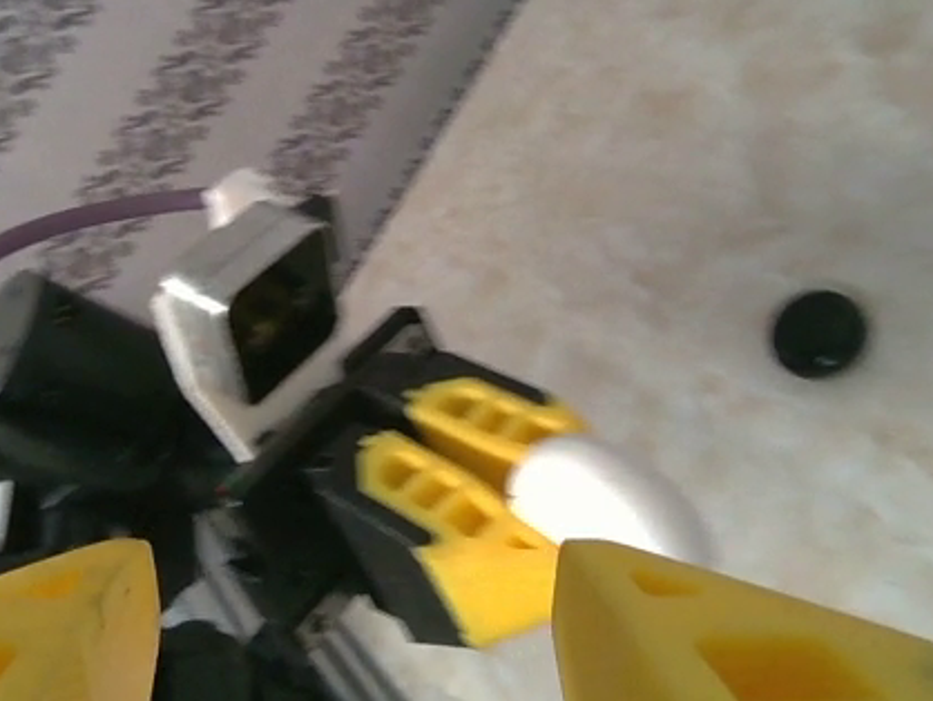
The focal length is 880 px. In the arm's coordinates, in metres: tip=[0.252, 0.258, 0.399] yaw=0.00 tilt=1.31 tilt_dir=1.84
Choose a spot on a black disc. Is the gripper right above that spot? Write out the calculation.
Black disc: at (818, 333)
Spot straight below the gripper: below the picture
Offset right in the picture ≈ -0.015 m
Offset up in the picture ≈ 0.237 m
Picture right, in the arm's axes = (cos(yaw), sin(yaw)) = (cos(0.00), sin(0.00)) = (1.000, 0.000)
Picture up, in the arm's axes = (-sin(yaw), cos(yaw)) = (0.000, 1.000)
Move = offset right · picture right + offset up · picture up = -0.015 · (1.000, 0.000) + 0.237 · (0.000, 1.000) = (-0.015, 0.237) m
Target = tip + move = (0.252, 0.258) + (-0.015, 0.237) = (0.237, 0.495) m
Distance to move = √((-0.015)² + 0.237²) = 0.237 m
Lined up (within 0.02 m)? 0.237 ≥ 0.02, so no
